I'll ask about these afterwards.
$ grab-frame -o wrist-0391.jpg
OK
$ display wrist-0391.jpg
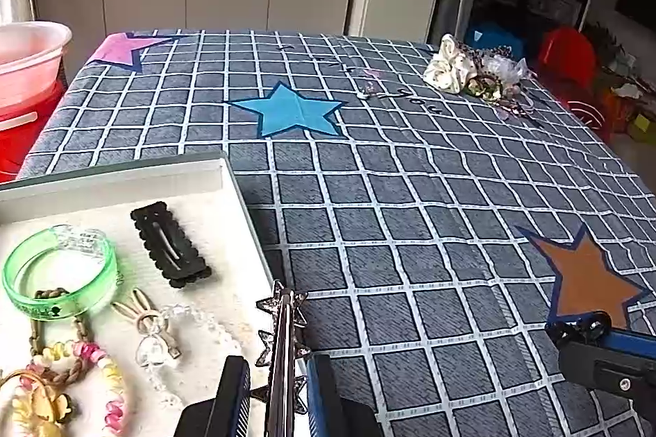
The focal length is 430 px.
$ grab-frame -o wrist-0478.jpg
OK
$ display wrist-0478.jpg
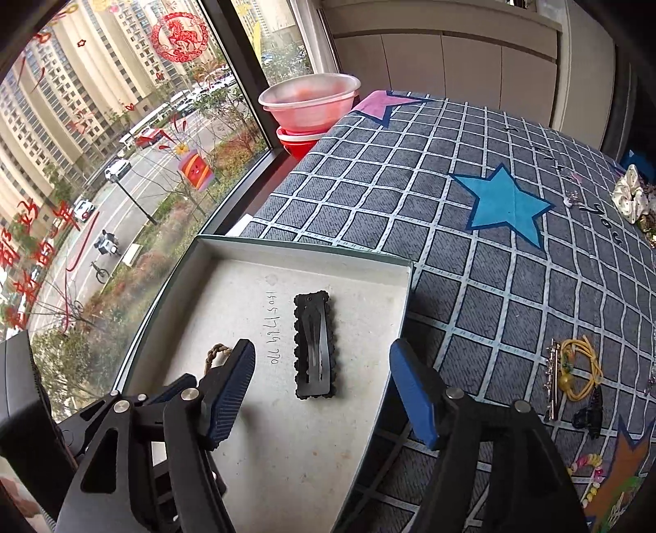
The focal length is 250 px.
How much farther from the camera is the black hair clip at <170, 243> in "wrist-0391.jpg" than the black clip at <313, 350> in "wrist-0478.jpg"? 102 millimetres
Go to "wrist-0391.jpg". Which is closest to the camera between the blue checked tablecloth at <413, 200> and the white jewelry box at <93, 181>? the white jewelry box
